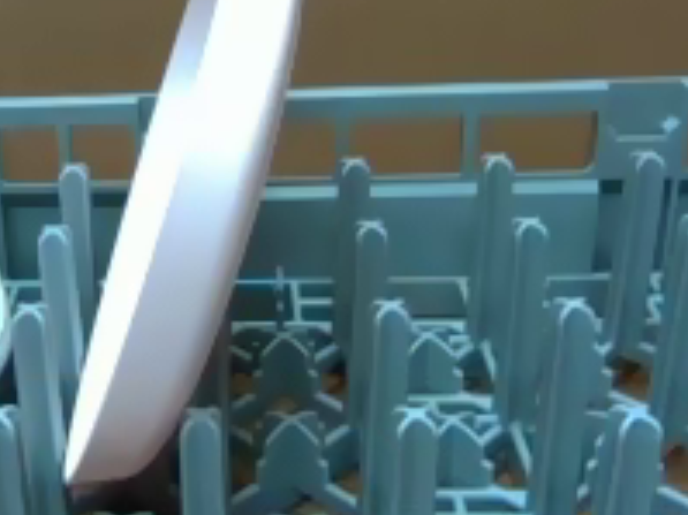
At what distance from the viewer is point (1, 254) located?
0.490 metres

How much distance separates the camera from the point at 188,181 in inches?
10.04

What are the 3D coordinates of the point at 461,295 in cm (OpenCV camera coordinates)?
(4.8, 1.6, 51.1)

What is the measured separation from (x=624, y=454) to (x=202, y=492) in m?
0.105

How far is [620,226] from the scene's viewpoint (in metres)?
0.477

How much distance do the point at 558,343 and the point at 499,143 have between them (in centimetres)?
19.9

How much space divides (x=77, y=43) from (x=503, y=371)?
1.021ft

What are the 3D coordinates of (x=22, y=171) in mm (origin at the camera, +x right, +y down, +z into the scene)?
(-143, -38, 483)

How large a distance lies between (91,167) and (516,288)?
185 mm

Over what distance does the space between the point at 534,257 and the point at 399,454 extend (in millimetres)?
159

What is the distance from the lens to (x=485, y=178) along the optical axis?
47.4 cm

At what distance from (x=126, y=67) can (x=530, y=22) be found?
0.703 feet

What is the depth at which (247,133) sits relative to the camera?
25.8 cm

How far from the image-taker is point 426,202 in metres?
0.494

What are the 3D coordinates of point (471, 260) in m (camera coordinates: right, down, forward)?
(0.052, 0.001, 0.507)

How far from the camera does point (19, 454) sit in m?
0.290

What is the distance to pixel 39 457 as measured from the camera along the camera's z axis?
1.155ft

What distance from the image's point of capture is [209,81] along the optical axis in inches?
10.23
